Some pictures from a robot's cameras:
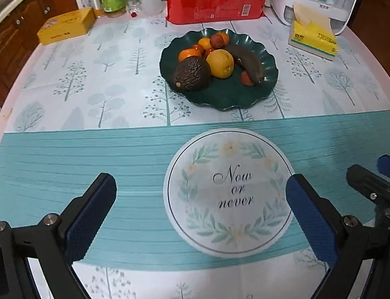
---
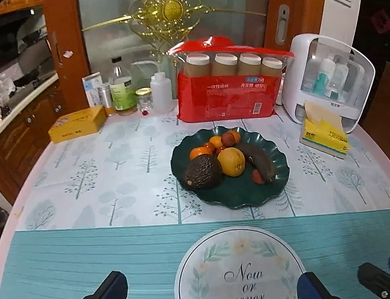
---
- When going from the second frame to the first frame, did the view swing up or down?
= down
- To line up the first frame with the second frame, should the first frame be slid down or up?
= down
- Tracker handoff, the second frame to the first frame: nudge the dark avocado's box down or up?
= up
